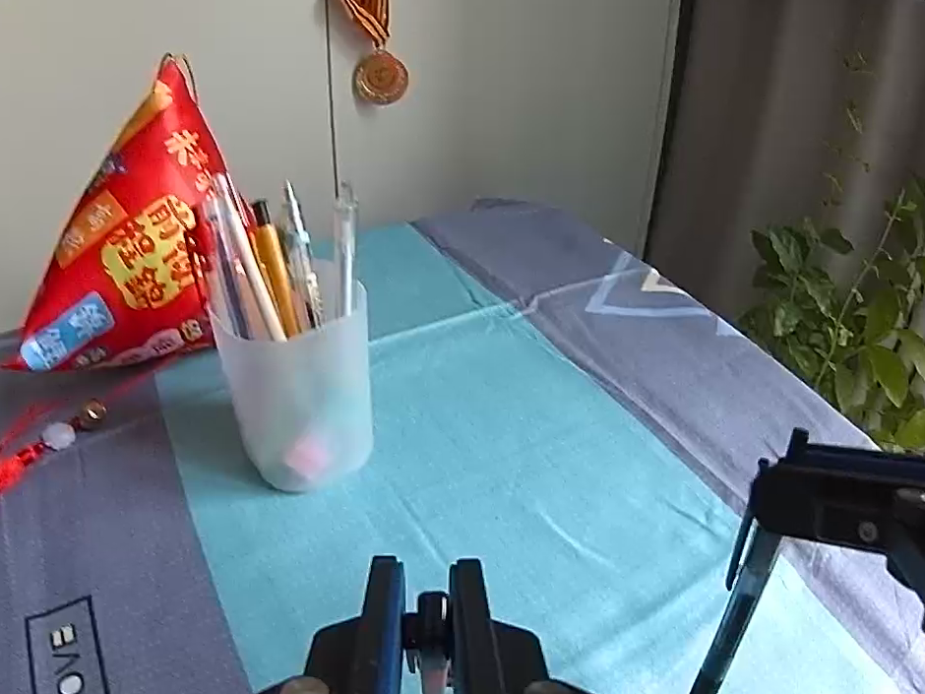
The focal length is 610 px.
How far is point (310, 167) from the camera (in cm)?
66.7
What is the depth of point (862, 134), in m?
0.55
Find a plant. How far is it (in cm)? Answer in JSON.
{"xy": [849, 339], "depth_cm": 56.7}
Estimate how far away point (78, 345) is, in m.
0.30
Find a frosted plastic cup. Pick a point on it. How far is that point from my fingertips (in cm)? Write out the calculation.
Where the fingertips would meet: at (433, 581), depth ~ 13.1 cm
Frosted plastic cup: at (302, 392), depth ~ 26.2 cm
Ahead = object depth - fingertip depth = 26.2 - 13.1 = 13.1 cm
Right of the fingertips ~ -5.8 cm
Down from the fingertips ~ -4.9 cm
Distance = sqrt(ahead**2 + right**2 + down**2) = sqrt(13.1**2 + (-5.8)**2 + (-4.9)**2) = 15.1 cm
